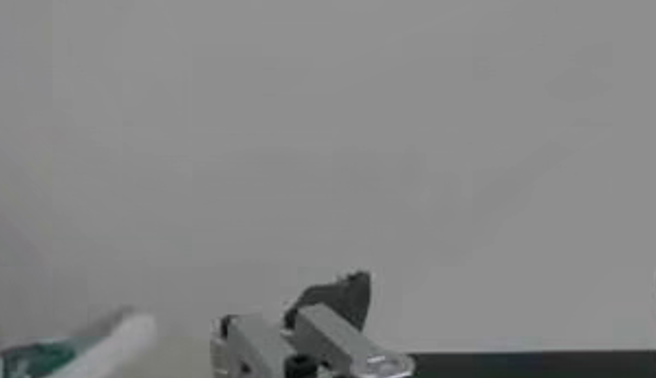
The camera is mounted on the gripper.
depth reading for the point at (16, 73) ... 76.9 cm
the point at (114, 219) distance to camera ... 77.1 cm
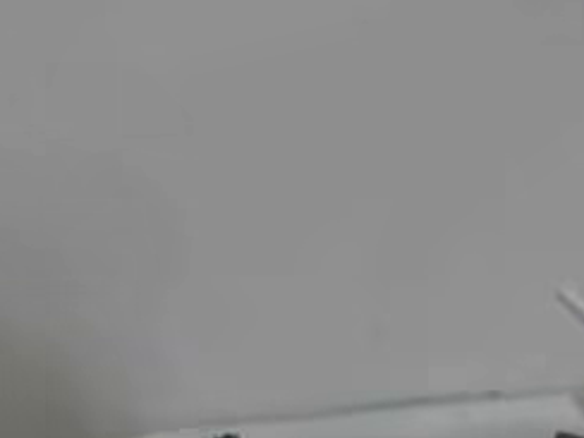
depth reading for the point at (513, 403) ... 70.3 cm
the point at (412, 8) distance to camera ... 67.0 cm
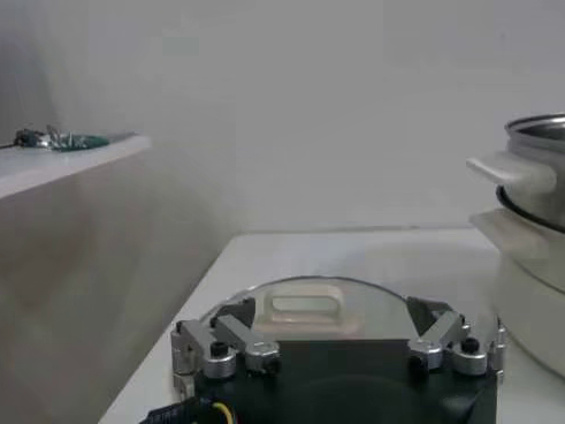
depth reading for the point at (173, 30) ... 66.2 cm
the point at (107, 332) distance to camera ... 90.0 cm
